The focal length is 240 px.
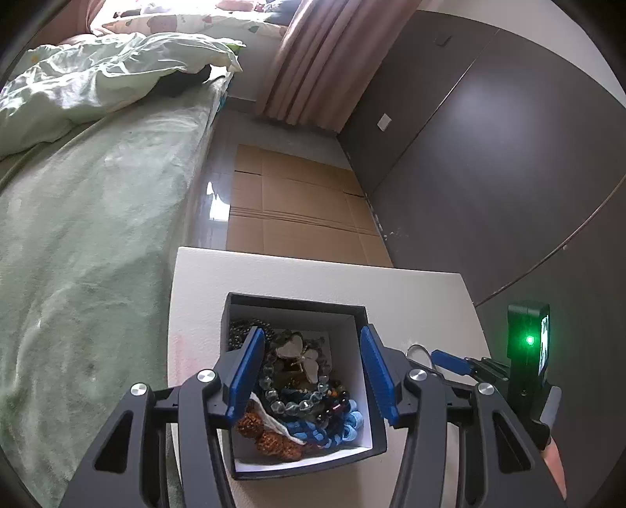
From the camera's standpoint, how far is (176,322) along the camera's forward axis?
17.2 centimetres

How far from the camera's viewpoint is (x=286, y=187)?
1038 millimetres

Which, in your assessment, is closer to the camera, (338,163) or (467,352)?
(467,352)

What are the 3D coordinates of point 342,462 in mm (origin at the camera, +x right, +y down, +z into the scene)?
(19, 123, 115)

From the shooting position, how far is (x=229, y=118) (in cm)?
119.6

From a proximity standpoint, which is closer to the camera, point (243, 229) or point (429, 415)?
point (429, 415)

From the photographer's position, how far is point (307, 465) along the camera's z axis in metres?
0.112

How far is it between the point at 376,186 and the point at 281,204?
1.723ft

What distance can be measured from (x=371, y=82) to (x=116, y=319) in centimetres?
169.4

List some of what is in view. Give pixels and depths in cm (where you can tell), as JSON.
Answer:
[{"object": "black jewelry box", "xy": [297, 309], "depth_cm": 17.2}, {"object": "pale butterfly pendant", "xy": [297, 354], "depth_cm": 16.9}, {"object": "green quilt", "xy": [86, 203]}, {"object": "bangle", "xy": [417, 352]}, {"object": "dark wall", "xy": [509, 176], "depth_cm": 53.2}]

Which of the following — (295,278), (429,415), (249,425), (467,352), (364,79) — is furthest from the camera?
(364,79)

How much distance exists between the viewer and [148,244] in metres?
0.203

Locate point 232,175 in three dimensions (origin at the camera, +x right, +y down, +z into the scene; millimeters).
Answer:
(-348, -402, 947)

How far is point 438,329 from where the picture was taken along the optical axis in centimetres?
29.6

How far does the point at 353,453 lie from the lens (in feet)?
0.423

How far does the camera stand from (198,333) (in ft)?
0.577

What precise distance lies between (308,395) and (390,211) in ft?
3.425

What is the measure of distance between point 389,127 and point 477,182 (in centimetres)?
61.9
